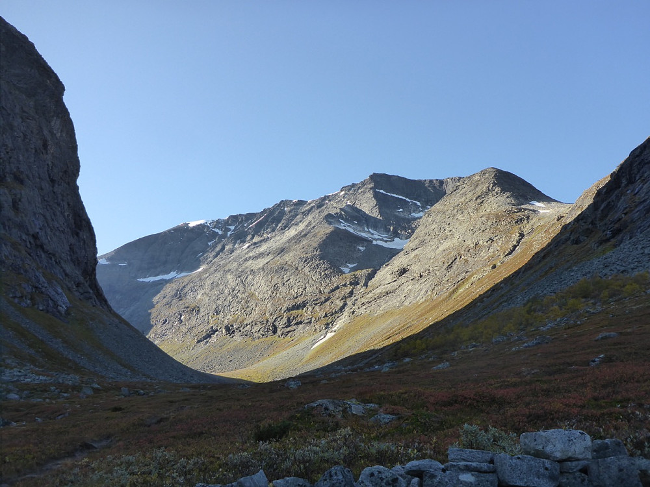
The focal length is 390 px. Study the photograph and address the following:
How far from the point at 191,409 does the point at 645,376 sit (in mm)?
31318

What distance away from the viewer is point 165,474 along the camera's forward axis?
13.3 metres

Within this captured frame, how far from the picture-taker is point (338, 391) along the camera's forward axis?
3222 cm

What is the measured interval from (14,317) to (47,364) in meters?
15.9

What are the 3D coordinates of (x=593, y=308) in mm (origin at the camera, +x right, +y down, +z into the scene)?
(37465, 9015, 54938)

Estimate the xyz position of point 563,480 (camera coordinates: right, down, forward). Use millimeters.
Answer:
(5275, 5260, 8727)

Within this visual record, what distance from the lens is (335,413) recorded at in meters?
20.6

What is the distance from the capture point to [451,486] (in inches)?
346

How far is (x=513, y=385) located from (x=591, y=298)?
47.0 metres

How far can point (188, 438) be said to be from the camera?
20281 millimetres

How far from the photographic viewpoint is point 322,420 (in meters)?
19.5

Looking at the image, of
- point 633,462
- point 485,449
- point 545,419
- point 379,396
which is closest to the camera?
point 633,462

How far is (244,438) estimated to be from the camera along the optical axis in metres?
17.7

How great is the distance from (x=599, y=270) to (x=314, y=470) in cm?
7052

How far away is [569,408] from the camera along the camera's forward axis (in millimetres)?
15609

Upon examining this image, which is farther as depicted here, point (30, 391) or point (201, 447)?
point (30, 391)

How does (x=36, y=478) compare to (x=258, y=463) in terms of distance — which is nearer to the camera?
(x=258, y=463)

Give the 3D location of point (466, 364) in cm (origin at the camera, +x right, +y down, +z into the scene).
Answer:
(1466, 1257, 4088)

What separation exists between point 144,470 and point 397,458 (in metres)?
9.14

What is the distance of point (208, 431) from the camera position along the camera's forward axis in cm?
2153

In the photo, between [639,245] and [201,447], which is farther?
[639,245]

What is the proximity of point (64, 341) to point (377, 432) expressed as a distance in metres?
73.0

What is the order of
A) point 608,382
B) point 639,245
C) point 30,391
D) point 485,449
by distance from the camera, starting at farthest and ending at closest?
1. point 639,245
2. point 30,391
3. point 608,382
4. point 485,449
